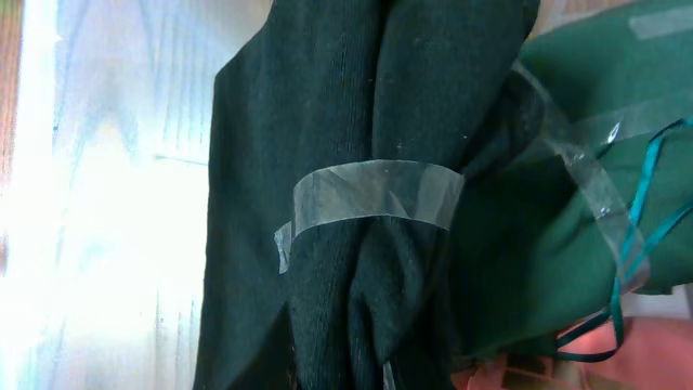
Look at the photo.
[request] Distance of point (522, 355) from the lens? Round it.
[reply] 15 cm
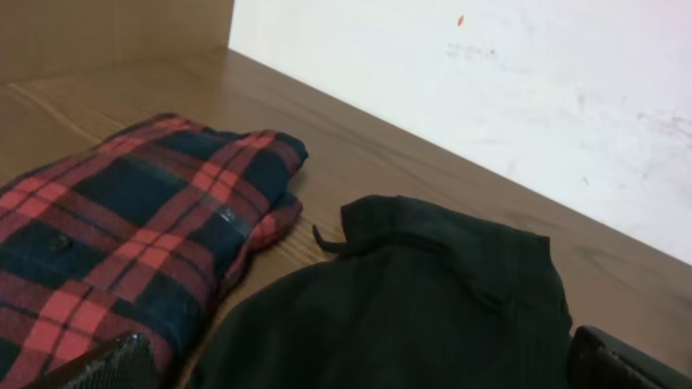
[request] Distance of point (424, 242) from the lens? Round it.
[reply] 33 cm
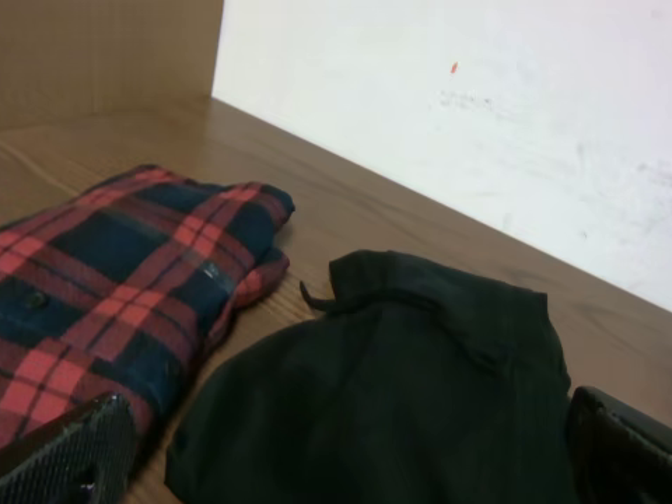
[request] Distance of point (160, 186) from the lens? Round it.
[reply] 37 cm
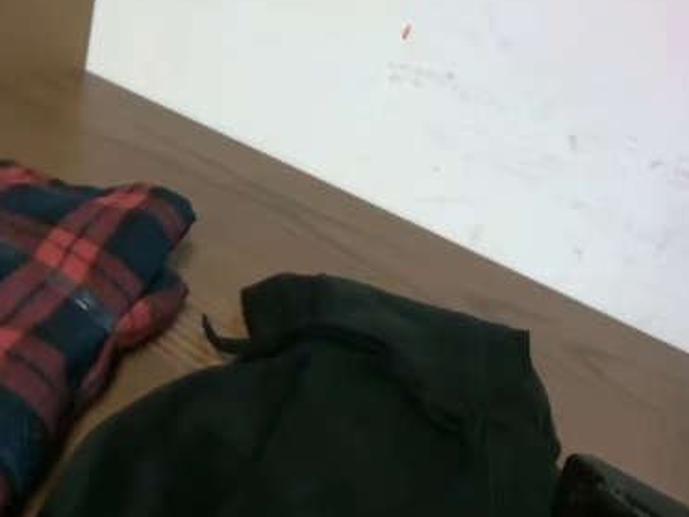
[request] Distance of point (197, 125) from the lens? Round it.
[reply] 67 cm
